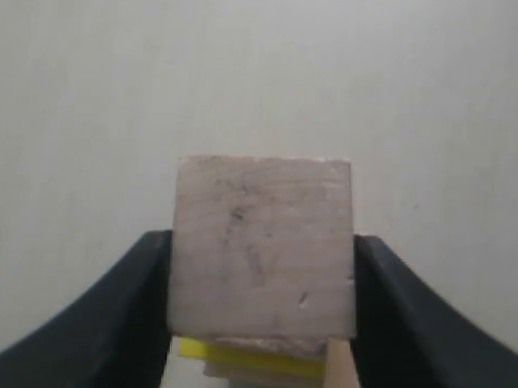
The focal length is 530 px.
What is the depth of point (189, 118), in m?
0.429
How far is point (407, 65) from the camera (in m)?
0.426
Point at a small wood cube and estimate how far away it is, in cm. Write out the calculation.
Position in the image: (261, 262)
Edges: (173, 245), (352, 248)
Span in pixels = sqrt((352 - 173)^2 + (248 - 245)^2) = 179 px
Actual span ≈ 3.8 cm
Distance = focal length * actual span / span in pixels = 530 * 3.8 / 179 = 11.3 cm
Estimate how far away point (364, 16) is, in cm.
45.1
